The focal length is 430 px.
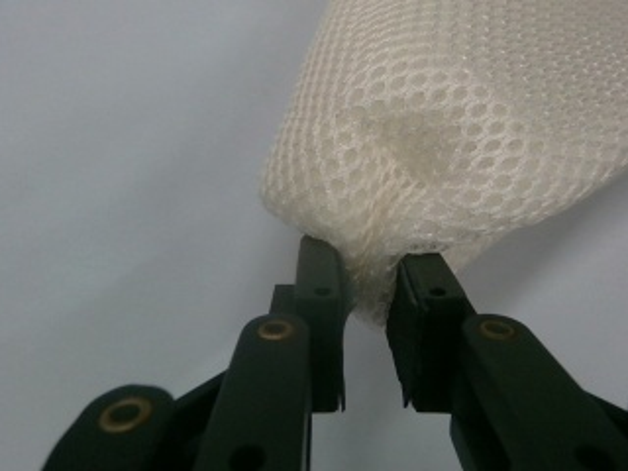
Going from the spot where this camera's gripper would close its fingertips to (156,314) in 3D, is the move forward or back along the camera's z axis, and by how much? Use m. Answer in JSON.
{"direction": "forward", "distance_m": 0.033}

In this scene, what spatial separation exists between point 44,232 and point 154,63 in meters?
0.085

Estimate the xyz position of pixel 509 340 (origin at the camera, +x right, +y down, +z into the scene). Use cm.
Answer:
(3.2, 1.7, 6.9)

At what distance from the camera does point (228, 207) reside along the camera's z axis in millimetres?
165

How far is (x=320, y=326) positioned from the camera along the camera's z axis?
3.06 inches

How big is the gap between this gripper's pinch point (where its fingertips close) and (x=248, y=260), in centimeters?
5.7

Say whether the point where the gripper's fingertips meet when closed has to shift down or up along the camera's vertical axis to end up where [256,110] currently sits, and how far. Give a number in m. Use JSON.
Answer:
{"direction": "up", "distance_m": 0.061}

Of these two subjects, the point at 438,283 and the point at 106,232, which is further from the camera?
the point at 106,232

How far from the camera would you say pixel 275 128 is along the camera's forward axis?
0.594ft

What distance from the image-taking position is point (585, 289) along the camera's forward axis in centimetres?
17.4

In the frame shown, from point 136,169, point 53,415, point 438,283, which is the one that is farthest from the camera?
point 136,169

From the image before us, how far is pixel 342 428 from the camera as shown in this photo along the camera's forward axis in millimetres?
141

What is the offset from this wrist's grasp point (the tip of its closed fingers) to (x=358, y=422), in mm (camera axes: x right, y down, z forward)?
(3, 56, 29)

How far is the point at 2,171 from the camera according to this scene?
0.157 m

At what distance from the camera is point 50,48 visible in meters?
0.180

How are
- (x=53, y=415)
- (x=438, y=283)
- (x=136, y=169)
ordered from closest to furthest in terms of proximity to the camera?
1. (x=438, y=283)
2. (x=53, y=415)
3. (x=136, y=169)

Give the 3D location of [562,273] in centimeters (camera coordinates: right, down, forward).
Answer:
(10.4, 1.6, 17.5)

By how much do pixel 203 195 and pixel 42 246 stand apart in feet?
0.189

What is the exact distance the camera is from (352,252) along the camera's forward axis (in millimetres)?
101

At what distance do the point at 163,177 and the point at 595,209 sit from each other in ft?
0.618

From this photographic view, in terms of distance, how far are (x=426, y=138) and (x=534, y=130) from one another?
0.023 m

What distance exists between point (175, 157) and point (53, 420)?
9.9cm

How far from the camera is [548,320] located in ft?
0.546

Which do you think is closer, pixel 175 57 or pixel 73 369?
pixel 73 369

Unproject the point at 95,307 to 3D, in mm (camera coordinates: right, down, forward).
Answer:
(-74, 24, 144)

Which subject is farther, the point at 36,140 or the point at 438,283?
the point at 36,140
